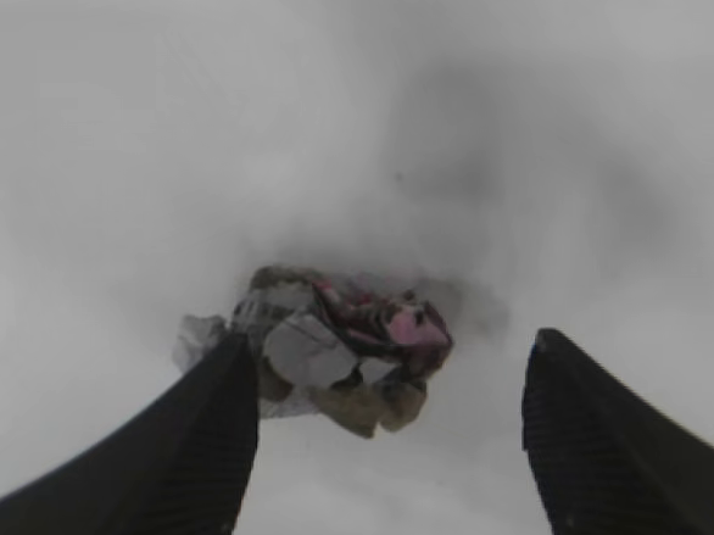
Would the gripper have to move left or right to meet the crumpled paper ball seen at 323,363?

Left

